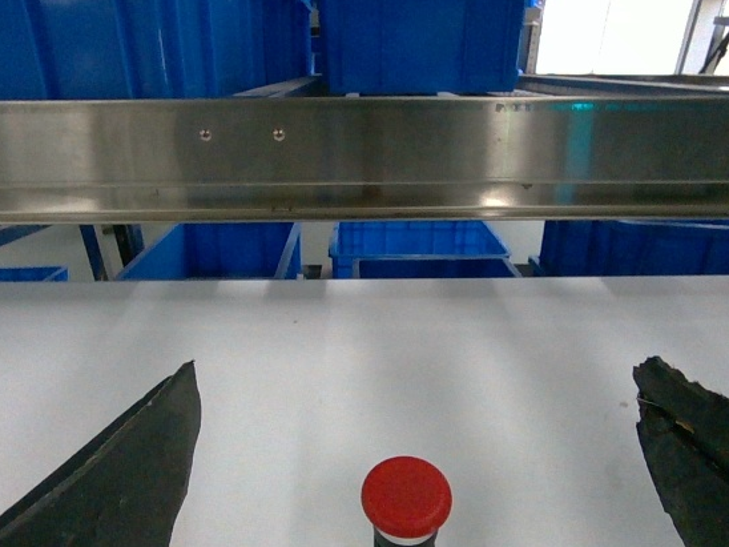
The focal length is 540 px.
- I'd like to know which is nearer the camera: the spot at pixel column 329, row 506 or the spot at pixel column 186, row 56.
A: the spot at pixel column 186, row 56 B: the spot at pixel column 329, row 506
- B: the spot at pixel column 329, row 506
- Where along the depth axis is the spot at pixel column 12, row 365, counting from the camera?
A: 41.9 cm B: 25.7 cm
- A: 41.9 cm
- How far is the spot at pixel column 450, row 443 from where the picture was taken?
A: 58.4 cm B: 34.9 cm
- B: 34.9 cm
